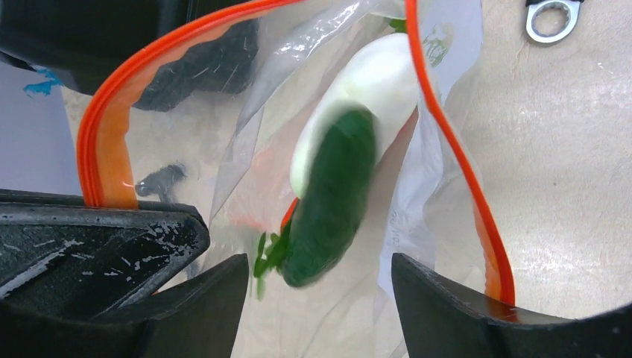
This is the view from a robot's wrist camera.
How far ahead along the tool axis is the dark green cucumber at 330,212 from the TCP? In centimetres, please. 5.4 cm.
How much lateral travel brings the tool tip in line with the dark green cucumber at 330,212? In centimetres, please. Right 0.9 cm.
